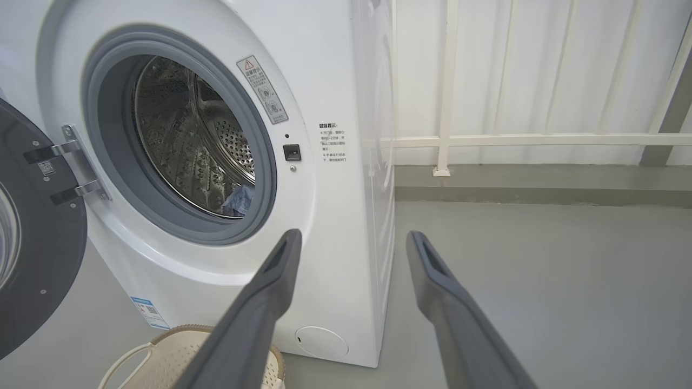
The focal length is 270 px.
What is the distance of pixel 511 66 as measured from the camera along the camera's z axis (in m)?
0.901

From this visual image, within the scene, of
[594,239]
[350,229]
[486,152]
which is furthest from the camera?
[486,152]

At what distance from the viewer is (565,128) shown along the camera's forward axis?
37.46 inches

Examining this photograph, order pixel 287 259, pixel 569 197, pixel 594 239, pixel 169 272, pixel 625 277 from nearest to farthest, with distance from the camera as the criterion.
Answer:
pixel 287 259 → pixel 169 272 → pixel 625 277 → pixel 594 239 → pixel 569 197

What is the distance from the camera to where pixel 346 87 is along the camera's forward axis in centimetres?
27.7

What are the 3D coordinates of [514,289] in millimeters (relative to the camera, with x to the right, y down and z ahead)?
(427, 245, 659)

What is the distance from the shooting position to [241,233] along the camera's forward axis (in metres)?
0.438

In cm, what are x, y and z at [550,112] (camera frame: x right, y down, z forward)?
(73.5, -29.1, 92.9)

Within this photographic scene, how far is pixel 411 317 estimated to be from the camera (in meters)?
0.626

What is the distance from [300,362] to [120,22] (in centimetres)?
65.9

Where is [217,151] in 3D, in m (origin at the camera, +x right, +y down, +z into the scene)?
(-0.351, -0.113, 0.710)

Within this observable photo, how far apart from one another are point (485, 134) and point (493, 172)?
0.585 feet

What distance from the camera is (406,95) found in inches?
39.98

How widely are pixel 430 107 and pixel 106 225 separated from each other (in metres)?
1.022

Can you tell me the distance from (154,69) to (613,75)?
4.313ft

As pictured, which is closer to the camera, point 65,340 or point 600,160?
point 65,340

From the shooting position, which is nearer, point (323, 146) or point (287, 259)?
point (287, 259)

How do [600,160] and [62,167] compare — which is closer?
[62,167]

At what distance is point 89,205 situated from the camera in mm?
469

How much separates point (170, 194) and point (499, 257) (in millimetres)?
857

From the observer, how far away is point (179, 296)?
0.544 m

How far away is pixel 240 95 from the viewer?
32.5cm

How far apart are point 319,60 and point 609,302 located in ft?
2.677
